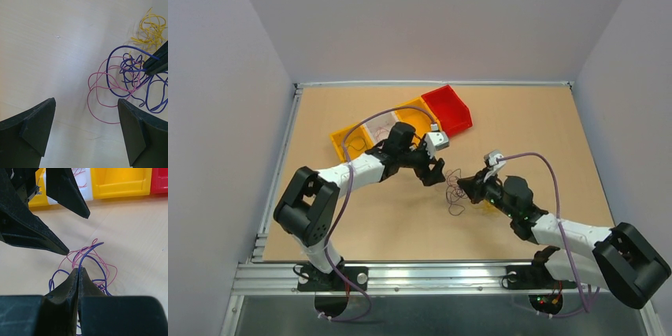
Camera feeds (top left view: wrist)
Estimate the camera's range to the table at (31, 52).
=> 0.240 m
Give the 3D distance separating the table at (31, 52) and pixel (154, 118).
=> 0.219 m
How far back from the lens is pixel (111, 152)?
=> 0.226 m
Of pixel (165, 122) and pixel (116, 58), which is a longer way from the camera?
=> Pixel (116, 58)
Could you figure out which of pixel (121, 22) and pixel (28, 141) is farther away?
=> Pixel (121, 22)
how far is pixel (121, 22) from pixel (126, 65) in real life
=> 0.089 m
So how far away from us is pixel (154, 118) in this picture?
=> 0.087 m
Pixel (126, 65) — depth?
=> 0.246 m
